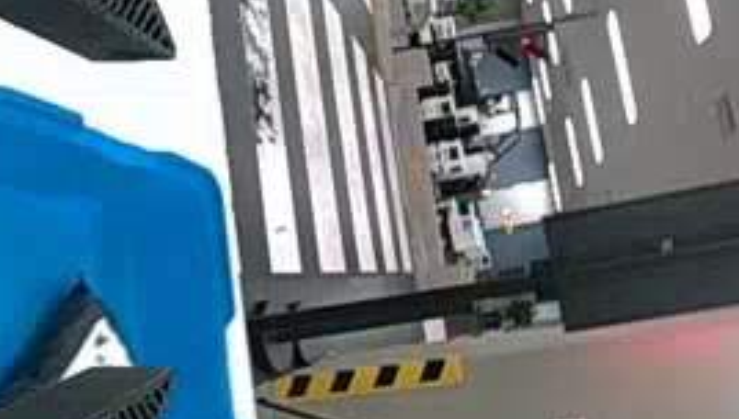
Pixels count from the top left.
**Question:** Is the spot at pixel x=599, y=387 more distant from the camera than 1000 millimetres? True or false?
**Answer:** True

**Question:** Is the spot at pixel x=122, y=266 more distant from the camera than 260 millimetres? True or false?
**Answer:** True

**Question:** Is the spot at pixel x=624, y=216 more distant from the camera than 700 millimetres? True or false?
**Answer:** True

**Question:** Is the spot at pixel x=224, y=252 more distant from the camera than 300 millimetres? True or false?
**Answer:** True

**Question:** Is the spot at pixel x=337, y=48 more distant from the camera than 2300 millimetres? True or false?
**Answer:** True

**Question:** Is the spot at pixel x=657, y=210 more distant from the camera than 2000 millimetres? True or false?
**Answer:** False

